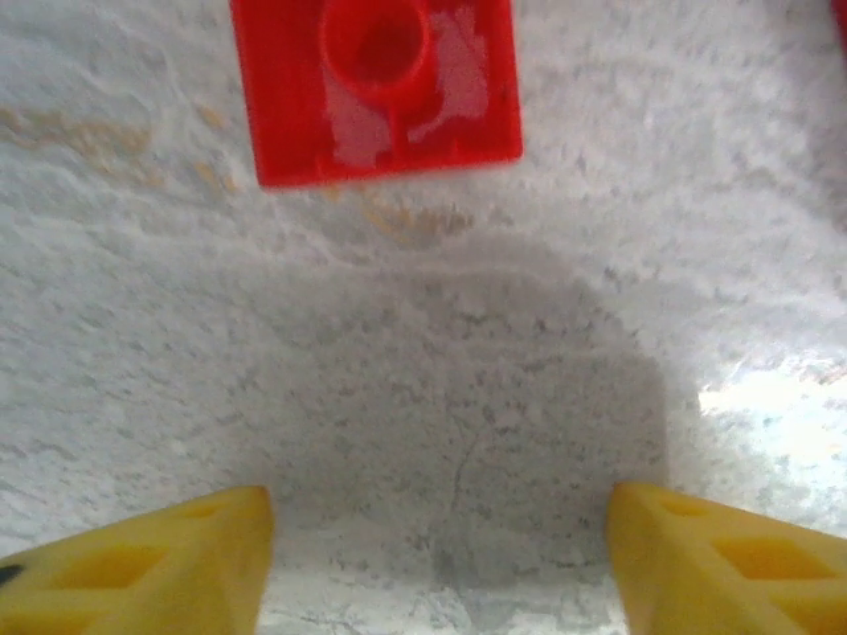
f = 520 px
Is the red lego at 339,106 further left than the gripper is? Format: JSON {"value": true}
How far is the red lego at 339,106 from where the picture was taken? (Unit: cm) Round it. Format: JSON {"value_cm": 8}
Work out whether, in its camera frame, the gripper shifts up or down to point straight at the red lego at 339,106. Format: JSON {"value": "up"}
